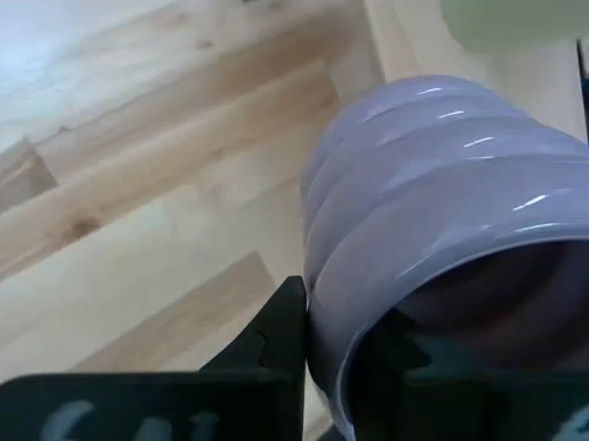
the spot at pixel column 226, row 259 z distance from camera: 37.3 centimetres
dist the spot at pixel column 495, row 30 to the spot at pixel column 226, row 259: 27.2 centimetres
viewer distance to the spot at pixel column 161, row 49: 32.1 centimetres
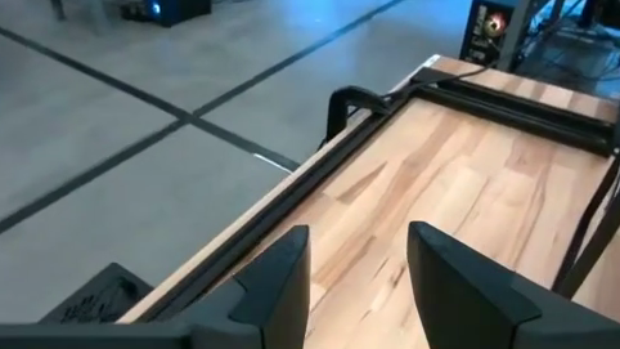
the spot at pixel column 225, row 72 z distance from camera: 260.7 centimetres
dist the spot at pixel column 91, row 124 to the spot at pixel column 63, row 191: 51.8 centimetres
viewer distance to the spot at pixel column 560, row 113: 64.3 centimetres
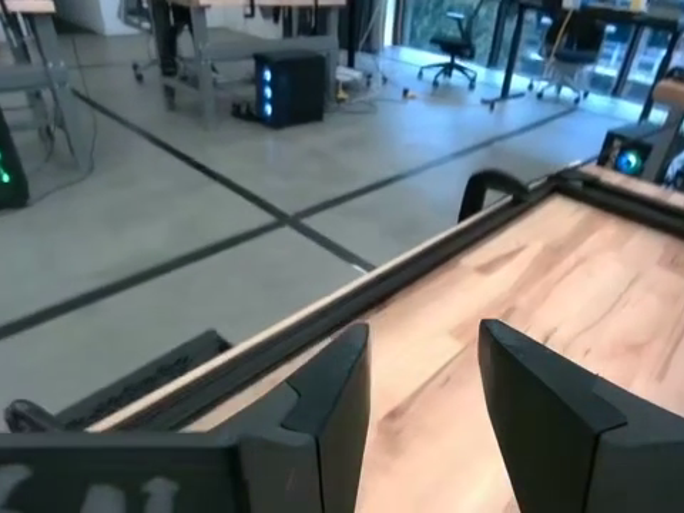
the spot at pixel column 247, row 232 z distance from camera: 218.7 centimetres
dist the spot at pixel column 661, row 328 to the spot at pixel column 463, row 69: 498.4 centimetres
viewer distance to the spot at pixel column 606, row 339: 43.4 centimetres
